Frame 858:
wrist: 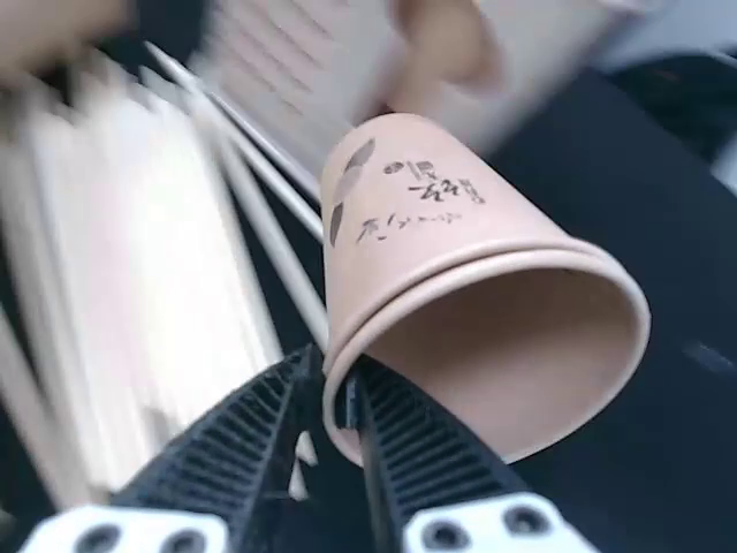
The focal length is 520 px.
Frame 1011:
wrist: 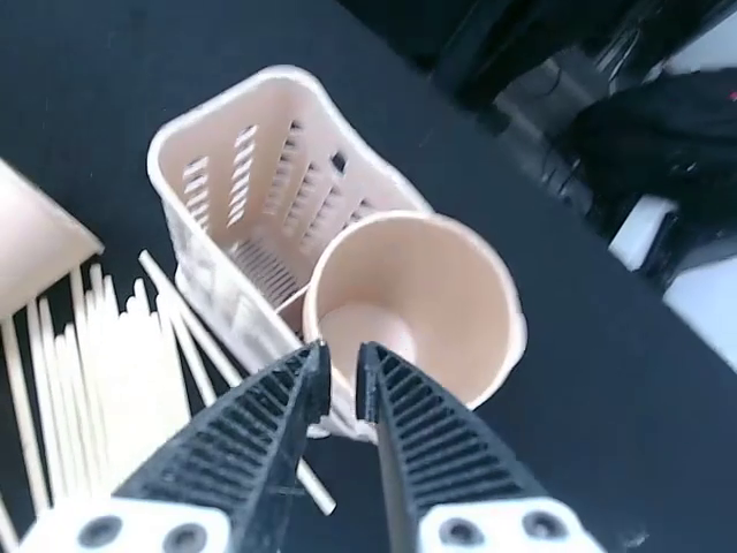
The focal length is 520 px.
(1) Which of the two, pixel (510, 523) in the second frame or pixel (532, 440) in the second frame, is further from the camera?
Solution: pixel (532, 440) in the second frame
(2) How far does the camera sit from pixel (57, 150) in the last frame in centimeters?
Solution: around 32.0cm
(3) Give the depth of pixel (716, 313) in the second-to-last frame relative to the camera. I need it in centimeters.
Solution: around 34.5cm
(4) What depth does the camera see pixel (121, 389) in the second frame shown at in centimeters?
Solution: around 29.8cm
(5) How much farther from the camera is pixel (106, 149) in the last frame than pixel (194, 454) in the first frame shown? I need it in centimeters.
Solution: 23.7cm
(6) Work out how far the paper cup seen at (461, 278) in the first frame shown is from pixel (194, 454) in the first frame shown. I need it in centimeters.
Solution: around 5.8cm
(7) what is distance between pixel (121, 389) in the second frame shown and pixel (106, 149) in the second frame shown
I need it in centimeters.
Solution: around 14.9cm
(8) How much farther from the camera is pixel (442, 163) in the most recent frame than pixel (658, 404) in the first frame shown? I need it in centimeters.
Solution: 11.1cm
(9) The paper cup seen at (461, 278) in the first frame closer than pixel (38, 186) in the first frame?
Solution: yep
